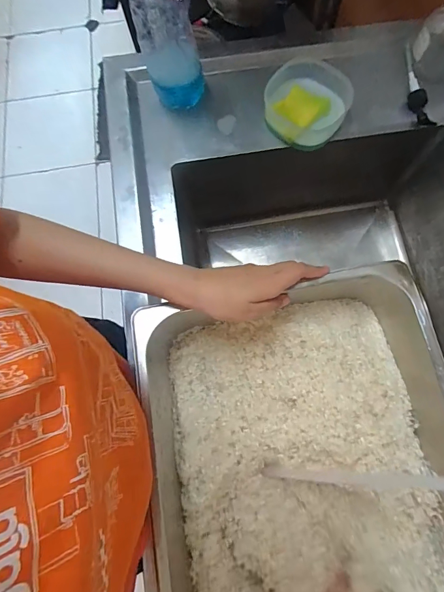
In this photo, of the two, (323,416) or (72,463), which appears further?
(323,416)

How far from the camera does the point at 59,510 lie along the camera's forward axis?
0.22 m

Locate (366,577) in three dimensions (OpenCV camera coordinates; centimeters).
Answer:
(16.7, 31.8, 44.0)

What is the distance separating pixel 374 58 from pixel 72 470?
740 millimetres

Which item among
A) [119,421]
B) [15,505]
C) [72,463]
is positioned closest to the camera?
[15,505]

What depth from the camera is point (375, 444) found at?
0.42m

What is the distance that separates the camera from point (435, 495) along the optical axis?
433 millimetres

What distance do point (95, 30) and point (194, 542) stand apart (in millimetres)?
1960

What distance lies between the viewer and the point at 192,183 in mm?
686

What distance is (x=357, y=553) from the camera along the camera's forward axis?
1.481 feet

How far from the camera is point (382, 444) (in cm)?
42.5

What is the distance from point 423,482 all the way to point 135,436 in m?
0.26

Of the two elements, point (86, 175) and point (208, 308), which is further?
point (86, 175)

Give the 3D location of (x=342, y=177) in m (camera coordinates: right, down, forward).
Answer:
(0.254, -0.249, 0.730)

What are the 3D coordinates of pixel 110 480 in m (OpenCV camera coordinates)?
(-0.080, 0.133, 0.291)

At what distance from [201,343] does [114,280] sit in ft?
0.52

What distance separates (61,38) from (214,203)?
147.6 centimetres

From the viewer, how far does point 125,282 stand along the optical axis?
0.39 meters

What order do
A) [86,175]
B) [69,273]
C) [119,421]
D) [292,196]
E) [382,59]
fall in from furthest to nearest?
[86,175]
[292,196]
[382,59]
[69,273]
[119,421]

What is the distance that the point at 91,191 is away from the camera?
1.57 m

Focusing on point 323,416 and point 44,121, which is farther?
point 44,121

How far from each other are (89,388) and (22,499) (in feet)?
0.27

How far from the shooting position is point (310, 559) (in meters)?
0.45
